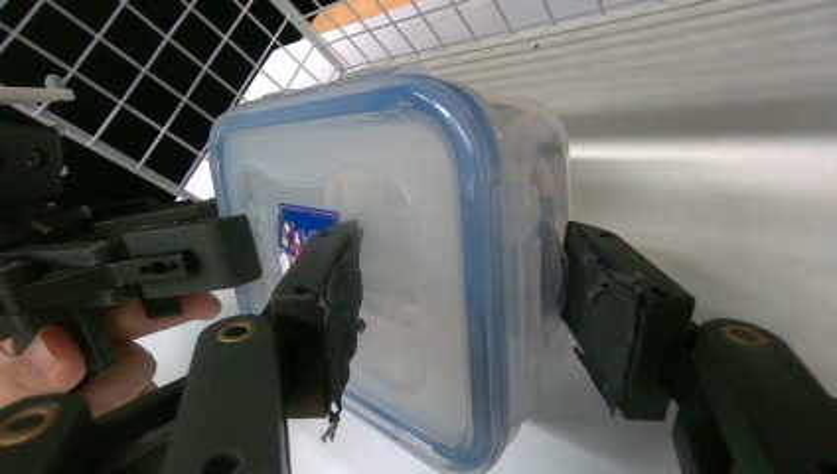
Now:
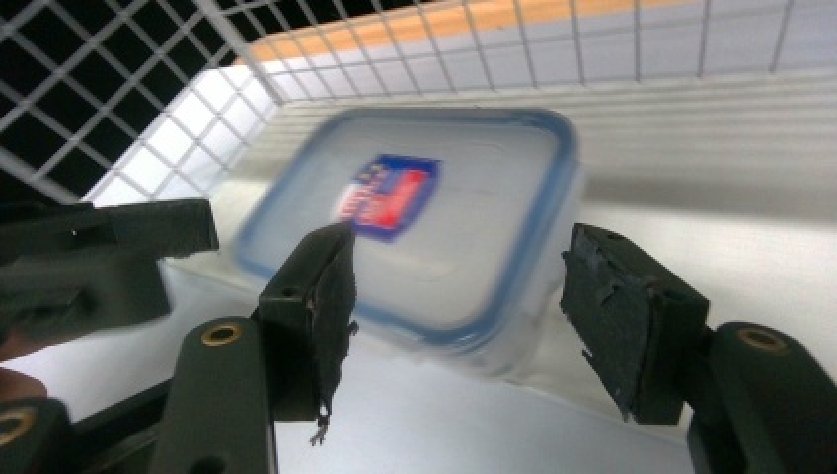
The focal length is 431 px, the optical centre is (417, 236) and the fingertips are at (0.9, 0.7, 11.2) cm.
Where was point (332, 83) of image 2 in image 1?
[389, 44]
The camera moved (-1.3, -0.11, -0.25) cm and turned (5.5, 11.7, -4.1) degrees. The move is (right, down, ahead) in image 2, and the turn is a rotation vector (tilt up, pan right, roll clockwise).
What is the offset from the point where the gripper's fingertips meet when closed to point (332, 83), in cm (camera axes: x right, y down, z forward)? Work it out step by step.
Match in image 1: (389, 44)
Lens distortion: small
Corrected for the turn = (389, 44) rotated by (-5.5, -11.7, 4.1) degrees = (313, 82)
Disparity in x = 313 - 332 = -19 px
Pixels from centre = 313 - 417 = -104 px
Depth = (focal length * move right - pixels from centre * move ahead) / disparity = (431 * (-1.3) - (-104) * (-0.25)) / (-19) = (-560.3 - 26) / (-19) = -586.3 / (-19) = 30.9 cm
Right of the camera = (x - centre x) * depth / focal length = (332 - 417) * 30.9 / 431 = -6.1 cm
Down from the camera = (y - centre y) * depth / focal length = (83 - 236) * 30.9 / 431 = -11.0 cm
Offset = (right, down, depth) - fingertips = (-6.1, -11.0, 30.9) - (0.9, 0.7, 11.2) = (-7.0, -11.7, 19.7) cm
Between the fingers? no
